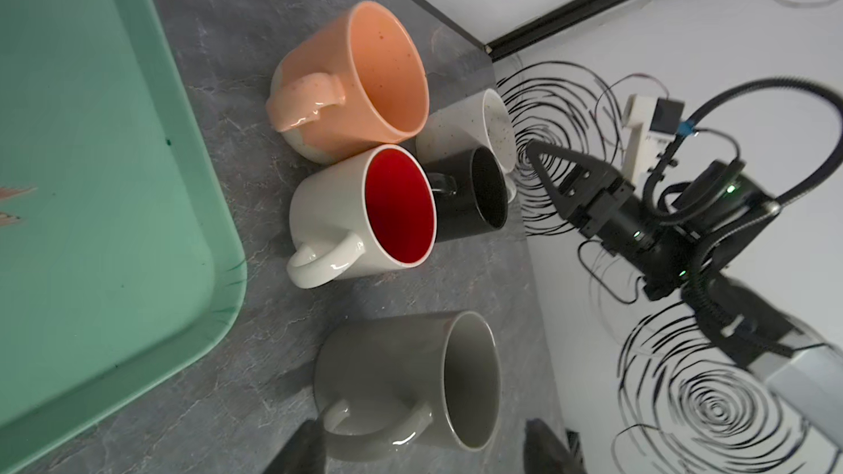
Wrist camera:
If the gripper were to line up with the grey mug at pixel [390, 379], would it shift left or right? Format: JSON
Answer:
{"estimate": "left"}
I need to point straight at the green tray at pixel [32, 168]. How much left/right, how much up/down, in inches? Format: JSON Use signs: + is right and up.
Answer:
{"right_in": -6.9, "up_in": 1.2}
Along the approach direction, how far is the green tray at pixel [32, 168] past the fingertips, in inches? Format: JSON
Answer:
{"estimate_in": 4.1}
